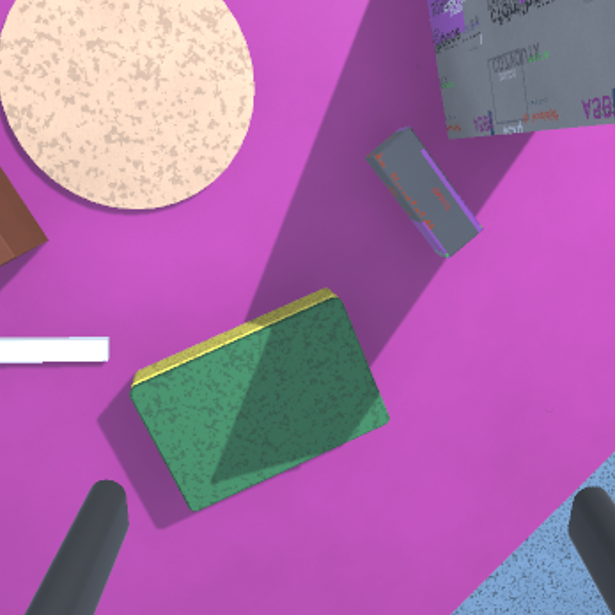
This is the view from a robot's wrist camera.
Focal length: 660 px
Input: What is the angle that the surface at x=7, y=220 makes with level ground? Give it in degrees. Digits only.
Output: 90
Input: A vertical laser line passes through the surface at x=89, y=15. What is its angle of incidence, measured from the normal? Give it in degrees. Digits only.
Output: 0
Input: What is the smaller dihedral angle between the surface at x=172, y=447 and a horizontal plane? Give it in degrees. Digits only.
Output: 1
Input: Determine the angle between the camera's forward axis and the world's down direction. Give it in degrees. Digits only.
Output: 15
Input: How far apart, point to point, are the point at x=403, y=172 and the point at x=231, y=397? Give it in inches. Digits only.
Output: 4
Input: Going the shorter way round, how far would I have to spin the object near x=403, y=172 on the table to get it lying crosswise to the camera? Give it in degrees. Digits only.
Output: 51
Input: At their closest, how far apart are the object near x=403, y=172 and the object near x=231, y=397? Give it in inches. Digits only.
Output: 2
